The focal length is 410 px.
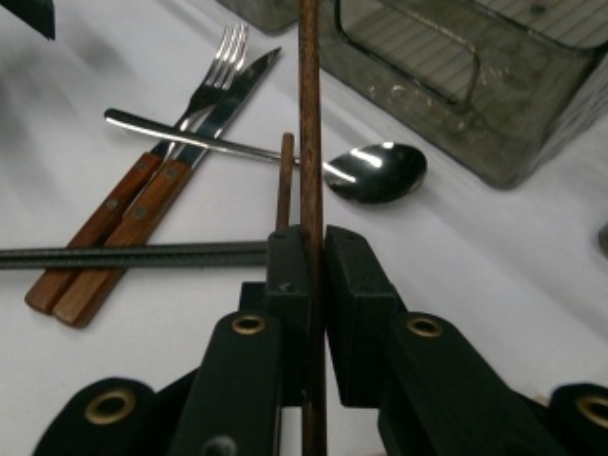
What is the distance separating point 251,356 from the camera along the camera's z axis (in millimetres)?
58

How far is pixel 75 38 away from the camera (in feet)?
0.99

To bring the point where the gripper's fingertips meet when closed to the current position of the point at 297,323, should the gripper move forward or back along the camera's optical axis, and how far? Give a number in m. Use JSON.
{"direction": "back", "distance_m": 0.042}

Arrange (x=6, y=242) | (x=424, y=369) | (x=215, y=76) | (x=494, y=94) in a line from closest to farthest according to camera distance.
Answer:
(x=424, y=369) < (x=494, y=94) < (x=6, y=242) < (x=215, y=76)

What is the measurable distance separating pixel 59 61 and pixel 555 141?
12.49 inches

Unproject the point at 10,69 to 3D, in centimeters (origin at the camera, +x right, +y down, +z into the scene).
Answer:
(-21.9, -11.9, 29.0)

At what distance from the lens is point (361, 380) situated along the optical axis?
75 mm

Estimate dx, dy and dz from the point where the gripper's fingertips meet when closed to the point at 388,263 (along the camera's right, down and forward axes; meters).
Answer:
(0.037, 0.009, 0.074)

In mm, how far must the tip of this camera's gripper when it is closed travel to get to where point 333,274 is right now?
29

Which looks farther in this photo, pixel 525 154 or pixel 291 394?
pixel 525 154

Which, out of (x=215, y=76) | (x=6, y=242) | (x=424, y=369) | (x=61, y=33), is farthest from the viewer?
(x=61, y=33)

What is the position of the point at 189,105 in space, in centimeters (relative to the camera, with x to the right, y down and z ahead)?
(-7.0, -7.4, 24.6)

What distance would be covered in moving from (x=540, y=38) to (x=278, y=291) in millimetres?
132

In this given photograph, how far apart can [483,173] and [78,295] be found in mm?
195

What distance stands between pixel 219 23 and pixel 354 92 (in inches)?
4.88

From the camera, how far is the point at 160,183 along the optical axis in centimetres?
20.8

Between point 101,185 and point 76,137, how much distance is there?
0.05m

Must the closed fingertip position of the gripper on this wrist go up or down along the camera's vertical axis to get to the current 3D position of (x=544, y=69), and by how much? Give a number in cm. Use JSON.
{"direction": "up", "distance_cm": 6.1}

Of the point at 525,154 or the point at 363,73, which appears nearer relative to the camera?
the point at 525,154

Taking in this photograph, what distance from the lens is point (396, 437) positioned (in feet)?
0.22

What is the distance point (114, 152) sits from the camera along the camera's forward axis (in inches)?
9.31

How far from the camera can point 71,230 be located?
0.688ft

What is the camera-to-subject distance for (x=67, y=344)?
177 mm

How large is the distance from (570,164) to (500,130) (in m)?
0.05

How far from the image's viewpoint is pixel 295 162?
0.22 metres

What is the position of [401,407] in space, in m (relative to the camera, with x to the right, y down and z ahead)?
(0.015, 0.028, 0.064)

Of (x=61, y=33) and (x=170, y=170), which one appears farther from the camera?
(x=61, y=33)
